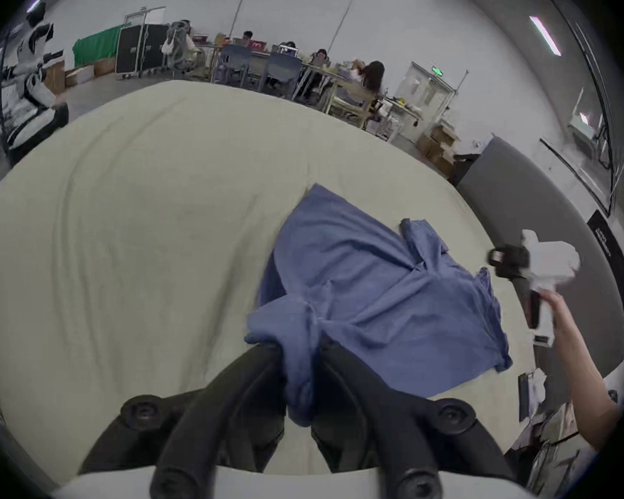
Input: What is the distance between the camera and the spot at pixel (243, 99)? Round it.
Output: 72 centimetres
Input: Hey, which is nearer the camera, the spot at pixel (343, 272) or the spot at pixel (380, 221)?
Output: The spot at pixel (343, 272)
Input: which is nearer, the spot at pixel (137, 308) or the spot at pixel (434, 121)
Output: The spot at pixel (137, 308)
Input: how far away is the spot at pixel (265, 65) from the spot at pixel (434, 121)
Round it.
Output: 529 centimetres
